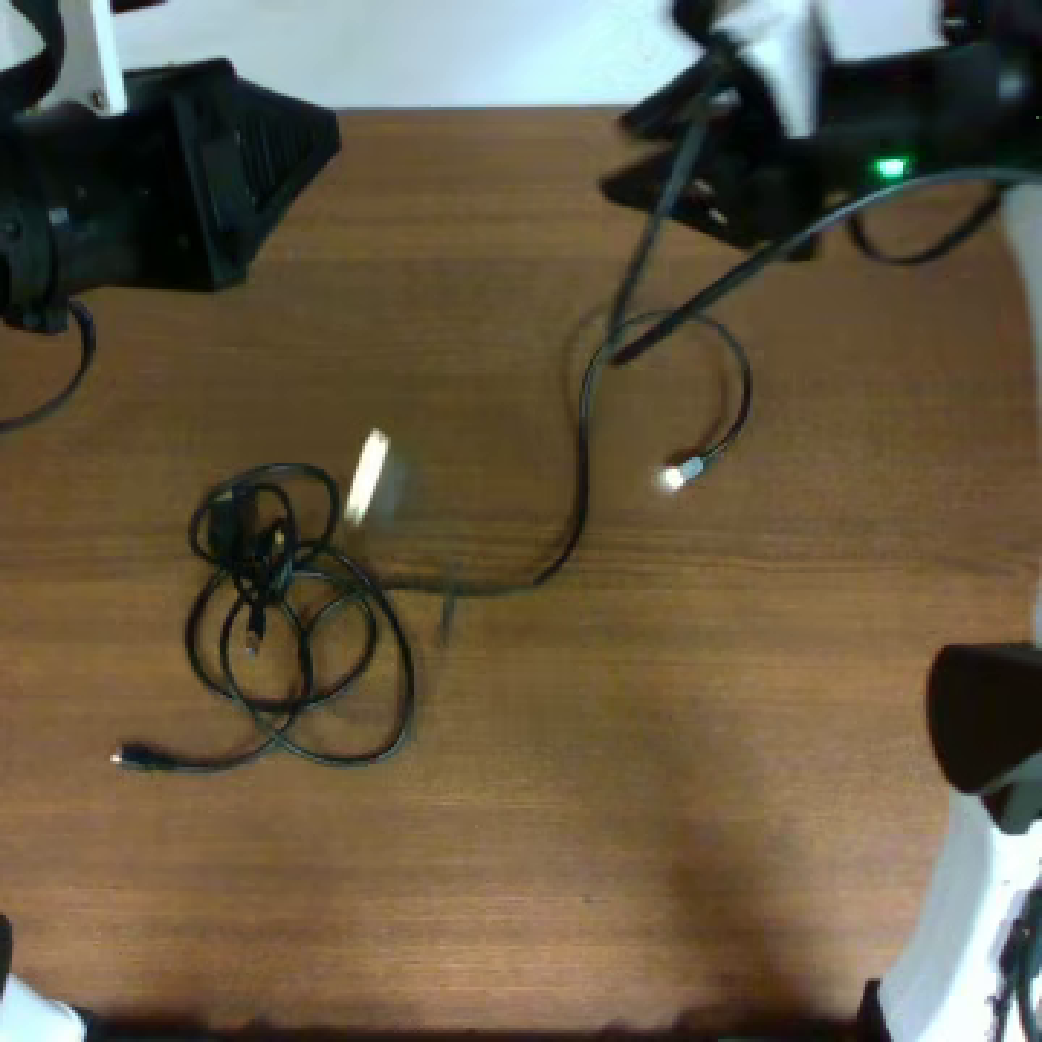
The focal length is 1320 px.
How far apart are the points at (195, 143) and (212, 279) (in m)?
0.04
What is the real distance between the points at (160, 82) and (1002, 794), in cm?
42.1
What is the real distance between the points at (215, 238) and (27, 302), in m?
0.06
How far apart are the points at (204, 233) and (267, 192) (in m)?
0.07
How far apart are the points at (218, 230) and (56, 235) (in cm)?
4.8
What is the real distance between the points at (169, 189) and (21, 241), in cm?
5.0
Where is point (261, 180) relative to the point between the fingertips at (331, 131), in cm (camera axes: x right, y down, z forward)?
-2.4, 2.2, -1.4
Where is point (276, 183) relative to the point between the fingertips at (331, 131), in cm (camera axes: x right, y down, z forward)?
-1.8, 2.5, -2.3
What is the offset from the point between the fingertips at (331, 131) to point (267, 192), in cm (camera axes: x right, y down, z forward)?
-2.1, 2.9, -2.6
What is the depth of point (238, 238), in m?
0.41
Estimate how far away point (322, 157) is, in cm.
48.3
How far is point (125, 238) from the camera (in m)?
0.41
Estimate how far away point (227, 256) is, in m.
0.41
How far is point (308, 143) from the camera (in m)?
0.48
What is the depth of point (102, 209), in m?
0.40
